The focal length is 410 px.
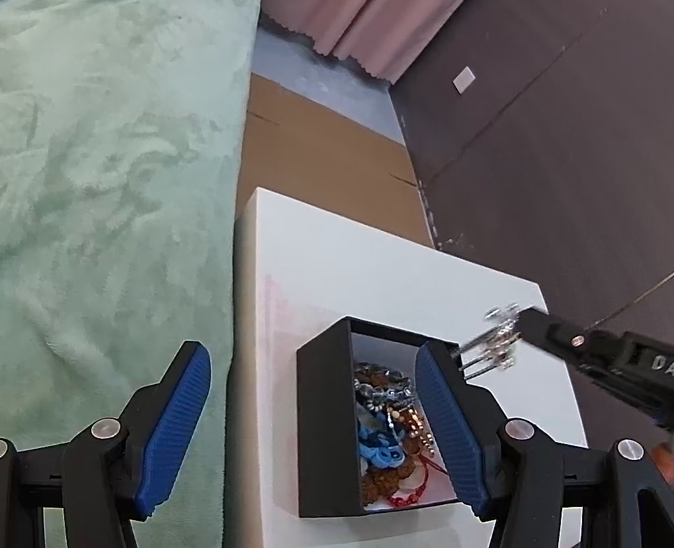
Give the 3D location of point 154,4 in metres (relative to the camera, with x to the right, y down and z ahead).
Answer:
(-0.232, -0.344, 0.401)

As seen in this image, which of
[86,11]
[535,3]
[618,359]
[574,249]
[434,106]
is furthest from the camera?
[434,106]

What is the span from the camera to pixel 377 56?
61.95 inches

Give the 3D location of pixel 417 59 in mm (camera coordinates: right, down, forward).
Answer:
(378, -953, 1630)

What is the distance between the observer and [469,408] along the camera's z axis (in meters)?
0.087

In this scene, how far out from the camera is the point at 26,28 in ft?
0.853

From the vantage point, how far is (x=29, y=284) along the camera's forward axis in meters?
0.188

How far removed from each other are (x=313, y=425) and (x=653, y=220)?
0.856 meters

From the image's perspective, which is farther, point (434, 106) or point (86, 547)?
point (434, 106)

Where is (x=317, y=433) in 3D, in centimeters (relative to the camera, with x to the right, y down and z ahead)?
(-1.0, 9.3, 22.6)

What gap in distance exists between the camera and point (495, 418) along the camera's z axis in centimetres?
8.3

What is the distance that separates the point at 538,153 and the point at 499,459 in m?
1.135

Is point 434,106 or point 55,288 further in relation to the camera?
point 434,106

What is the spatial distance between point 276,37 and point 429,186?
90.0cm

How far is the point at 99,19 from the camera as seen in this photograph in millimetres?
328

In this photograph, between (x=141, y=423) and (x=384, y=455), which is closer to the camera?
(x=141, y=423)

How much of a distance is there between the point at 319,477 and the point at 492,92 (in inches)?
52.65

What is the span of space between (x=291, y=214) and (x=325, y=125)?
107.6 centimetres

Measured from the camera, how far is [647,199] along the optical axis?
27.63 inches

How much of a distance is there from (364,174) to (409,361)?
107.3 centimetres

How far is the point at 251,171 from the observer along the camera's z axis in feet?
3.310

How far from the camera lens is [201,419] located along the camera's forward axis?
21.8cm

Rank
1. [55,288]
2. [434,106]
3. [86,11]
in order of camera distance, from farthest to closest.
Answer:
1. [434,106]
2. [86,11]
3. [55,288]
